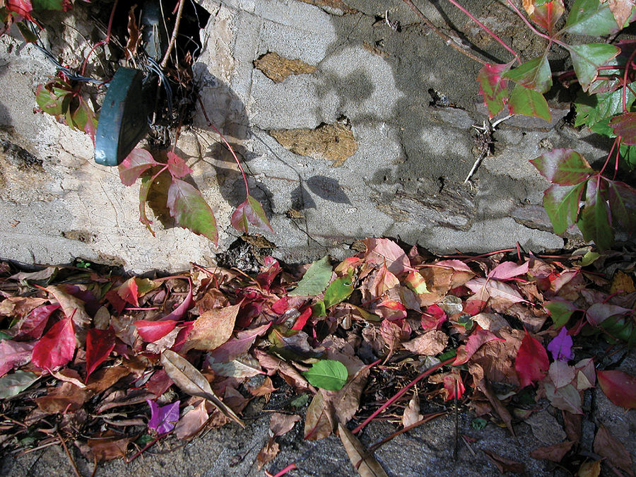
the green leaf at (596, 217) width (real) = 4 cm
the curled dry leaf at (193, 381) length = 13 cm
approx. length of the green leaf at (596, 217) = 9 cm
the curled dry leaf at (193, 381) est. width = 3 cm
viewer distance to the green leaf at (596, 217) = 54 cm
